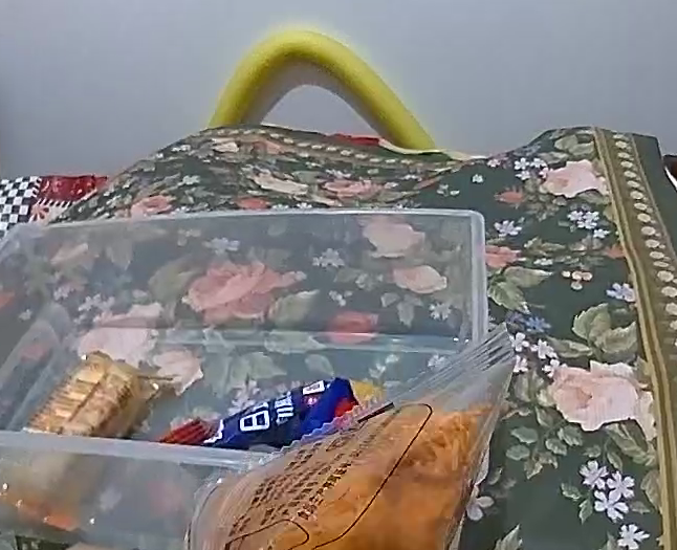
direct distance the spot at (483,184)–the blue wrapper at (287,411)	0.38 meters
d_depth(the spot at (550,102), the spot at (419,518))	1.27 meters
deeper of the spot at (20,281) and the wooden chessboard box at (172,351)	no wooden chessboard box in view
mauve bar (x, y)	can't see any mauve bar
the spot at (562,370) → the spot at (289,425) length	0.16 meters
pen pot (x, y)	no pen pot in this image
